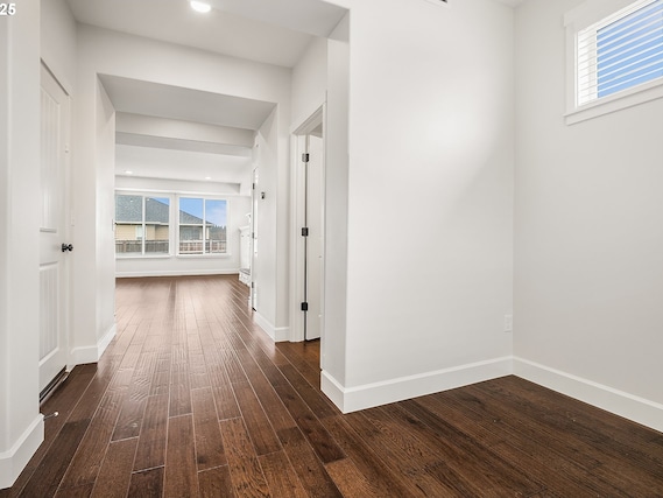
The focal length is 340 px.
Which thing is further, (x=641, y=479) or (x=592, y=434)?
(x=592, y=434)

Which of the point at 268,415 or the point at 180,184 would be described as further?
the point at 180,184

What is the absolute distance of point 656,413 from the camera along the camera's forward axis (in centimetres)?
174

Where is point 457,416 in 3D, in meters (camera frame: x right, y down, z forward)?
(0.72, 0.96, 1.91)

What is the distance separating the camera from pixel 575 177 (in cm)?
215

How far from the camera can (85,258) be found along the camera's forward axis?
2.74m

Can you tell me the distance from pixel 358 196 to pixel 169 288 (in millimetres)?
6078

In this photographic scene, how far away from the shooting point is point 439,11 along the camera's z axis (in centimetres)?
222

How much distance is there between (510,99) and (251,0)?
194 cm

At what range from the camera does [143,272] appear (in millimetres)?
8879

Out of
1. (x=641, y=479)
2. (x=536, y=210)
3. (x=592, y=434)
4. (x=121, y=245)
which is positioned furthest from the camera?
(x=121, y=245)

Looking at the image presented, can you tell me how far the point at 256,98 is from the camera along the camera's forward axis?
3.28 metres

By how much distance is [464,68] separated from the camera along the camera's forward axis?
7.63 feet

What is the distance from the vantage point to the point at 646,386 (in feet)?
5.90

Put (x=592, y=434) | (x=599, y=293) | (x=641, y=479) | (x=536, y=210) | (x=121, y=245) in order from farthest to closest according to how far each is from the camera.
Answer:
(x=121, y=245) > (x=536, y=210) > (x=599, y=293) > (x=592, y=434) > (x=641, y=479)

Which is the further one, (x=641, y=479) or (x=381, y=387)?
(x=381, y=387)

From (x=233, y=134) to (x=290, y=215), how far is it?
2.25 metres

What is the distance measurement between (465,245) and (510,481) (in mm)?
1400

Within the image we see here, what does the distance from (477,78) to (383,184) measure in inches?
44.9

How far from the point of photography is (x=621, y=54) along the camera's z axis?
1.93 m

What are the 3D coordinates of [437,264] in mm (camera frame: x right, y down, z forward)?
(716, 101, 2247)

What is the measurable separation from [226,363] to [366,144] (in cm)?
202

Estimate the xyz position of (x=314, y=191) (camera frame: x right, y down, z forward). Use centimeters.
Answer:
(-17, -59, 344)
